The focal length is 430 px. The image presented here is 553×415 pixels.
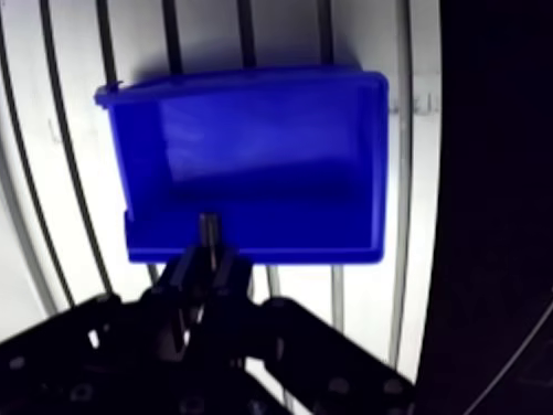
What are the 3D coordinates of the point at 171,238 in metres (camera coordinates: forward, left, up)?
(0.258, 0.065, -0.019)

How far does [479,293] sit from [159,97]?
1488 millimetres

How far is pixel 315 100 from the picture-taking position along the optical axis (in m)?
0.268

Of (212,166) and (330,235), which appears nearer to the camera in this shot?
(330,235)

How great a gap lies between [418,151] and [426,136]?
12 mm

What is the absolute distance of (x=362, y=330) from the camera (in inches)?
13.45

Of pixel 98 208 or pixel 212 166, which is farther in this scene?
pixel 98 208

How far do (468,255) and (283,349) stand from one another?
138.8cm

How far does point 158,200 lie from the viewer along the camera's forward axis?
0.953 feet

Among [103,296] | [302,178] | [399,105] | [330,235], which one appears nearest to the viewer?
[103,296]

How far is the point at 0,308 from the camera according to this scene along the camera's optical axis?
1.208ft

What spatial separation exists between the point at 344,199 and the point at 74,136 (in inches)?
8.13

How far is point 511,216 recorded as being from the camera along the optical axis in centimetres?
125.9

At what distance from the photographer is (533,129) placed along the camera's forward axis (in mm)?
1122

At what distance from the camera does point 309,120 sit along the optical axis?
0.274 meters

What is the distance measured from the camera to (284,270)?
0.323m

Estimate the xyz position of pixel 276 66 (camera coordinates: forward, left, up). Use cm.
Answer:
(26.2, 0.0, 9.0)

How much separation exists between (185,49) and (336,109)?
107 millimetres

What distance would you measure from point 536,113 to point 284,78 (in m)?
1.228

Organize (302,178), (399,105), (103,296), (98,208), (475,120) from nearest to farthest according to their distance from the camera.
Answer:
(103,296)
(399,105)
(302,178)
(98,208)
(475,120)

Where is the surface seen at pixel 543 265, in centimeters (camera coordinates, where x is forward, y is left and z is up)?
(133.0, -98.8, -21.0)

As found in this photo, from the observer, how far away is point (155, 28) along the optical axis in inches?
10.17
